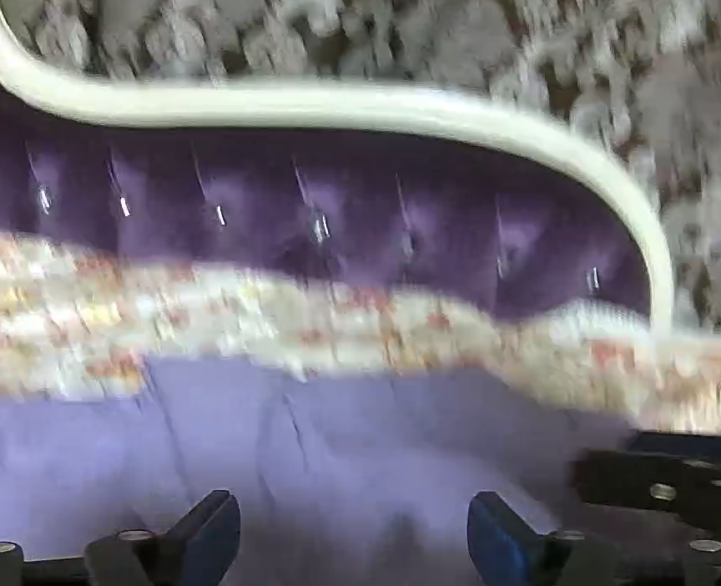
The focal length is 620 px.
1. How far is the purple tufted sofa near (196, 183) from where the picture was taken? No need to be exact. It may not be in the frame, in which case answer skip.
Roughly 0.55 meters from the viewpoint.
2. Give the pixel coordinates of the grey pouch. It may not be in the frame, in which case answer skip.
skip
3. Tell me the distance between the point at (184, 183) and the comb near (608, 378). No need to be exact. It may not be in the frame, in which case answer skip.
skip
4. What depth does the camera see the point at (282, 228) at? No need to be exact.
It's about 0.56 meters away.
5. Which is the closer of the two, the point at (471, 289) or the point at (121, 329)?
Closer: the point at (121, 329)
